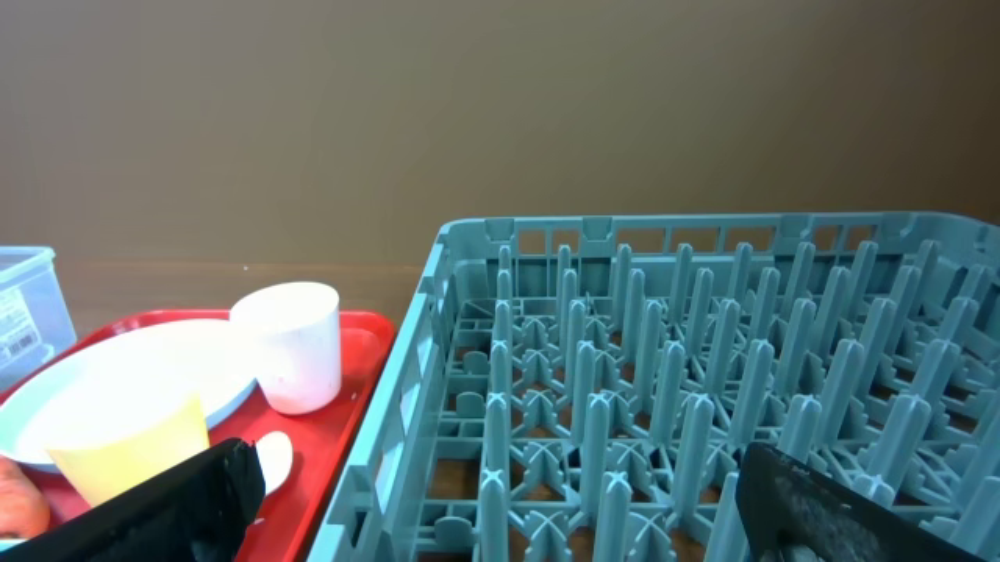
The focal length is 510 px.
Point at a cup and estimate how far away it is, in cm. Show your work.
Position in the image: (286, 314)
Edges: (283, 285), (289, 414)
Size in pixels = √((289 − 283)² + (414 − 285)²) = 129 px
Actual size ≈ 9.8 cm
Depth = focal length × actual size ÷ size in pixels = 510 × 9.8 ÷ 129 = 38.7 cm
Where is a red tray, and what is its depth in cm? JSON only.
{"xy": [321, 431], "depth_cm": 36.6}
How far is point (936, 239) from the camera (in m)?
0.47
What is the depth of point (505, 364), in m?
0.34
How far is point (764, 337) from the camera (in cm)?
42.5
